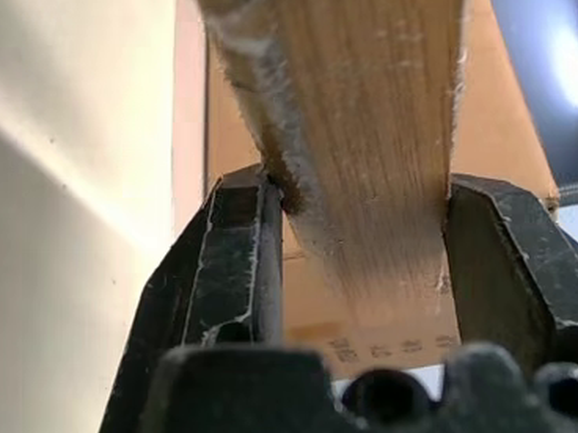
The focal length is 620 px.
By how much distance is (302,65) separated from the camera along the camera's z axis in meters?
0.072

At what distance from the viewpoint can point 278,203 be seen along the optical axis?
93mm

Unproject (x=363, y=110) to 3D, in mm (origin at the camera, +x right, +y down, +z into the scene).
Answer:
(9, -13, 73)

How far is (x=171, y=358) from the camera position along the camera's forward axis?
6.3 cm

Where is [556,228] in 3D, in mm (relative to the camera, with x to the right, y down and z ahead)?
(34, 1, 77)

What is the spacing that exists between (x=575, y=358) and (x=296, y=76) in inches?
1.71

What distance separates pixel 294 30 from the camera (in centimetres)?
7.2

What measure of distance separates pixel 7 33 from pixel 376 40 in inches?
4.89

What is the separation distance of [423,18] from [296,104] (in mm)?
18

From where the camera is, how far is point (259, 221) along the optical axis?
0.080 metres

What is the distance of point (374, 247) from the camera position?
0.361 feet

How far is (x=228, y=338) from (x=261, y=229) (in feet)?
0.055

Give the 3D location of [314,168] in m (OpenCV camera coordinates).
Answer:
(0.004, -0.007, 0.084)

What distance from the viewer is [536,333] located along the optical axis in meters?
0.067

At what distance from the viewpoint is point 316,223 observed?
99 mm

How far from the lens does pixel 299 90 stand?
0.235ft

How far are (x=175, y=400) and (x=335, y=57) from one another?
1.61 inches
